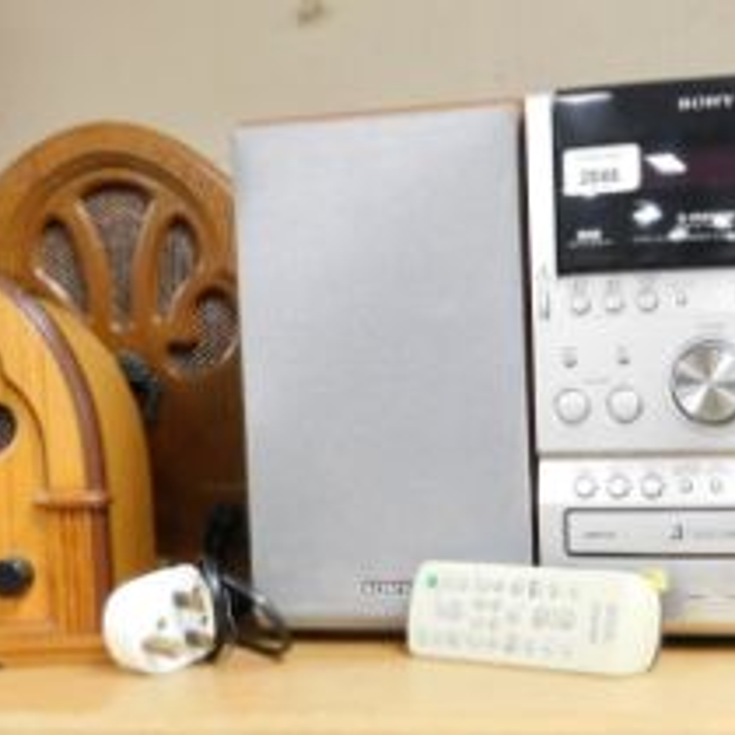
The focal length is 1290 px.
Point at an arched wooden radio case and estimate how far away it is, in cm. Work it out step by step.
Location: (138, 292)
Opposite edges: (68, 131), (239, 505)
Size in the image = √((239 - 68)² + (505 - 131)²) = 411 px
Actual size ≈ 22.2 cm
Depth = focal length · actual size / size in the image = 1290 · 22.2 / 411 = 69.7 cm
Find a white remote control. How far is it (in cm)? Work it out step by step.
Location: (537, 617)
Opposite edges: (411, 610), (659, 628)
Size in the image = √((659 - 411)² + (628 - 610)²) = 249 px
Actual size ≈ 10.4 cm
Depth = focal length · actual size / size in the image = 1290 · 10.4 / 249 = 53.9 cm
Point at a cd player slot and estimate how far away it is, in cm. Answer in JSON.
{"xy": [722, 533], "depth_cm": 54.5}
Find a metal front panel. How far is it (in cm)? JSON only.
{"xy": [722, 362], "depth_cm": 54.0}
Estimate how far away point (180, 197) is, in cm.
68.4
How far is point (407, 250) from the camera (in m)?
0.569
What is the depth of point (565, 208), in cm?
55.6
